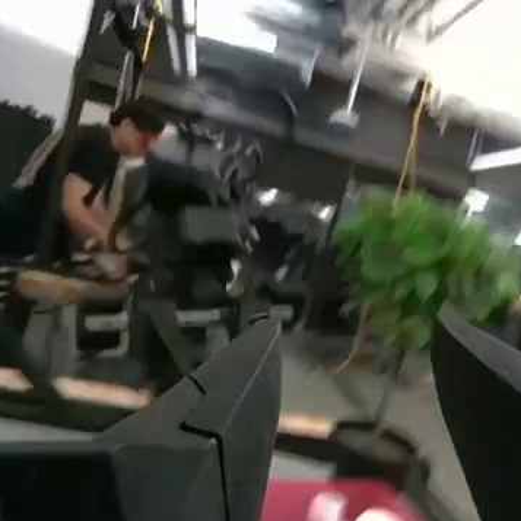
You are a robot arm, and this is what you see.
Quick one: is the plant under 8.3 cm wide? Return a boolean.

false

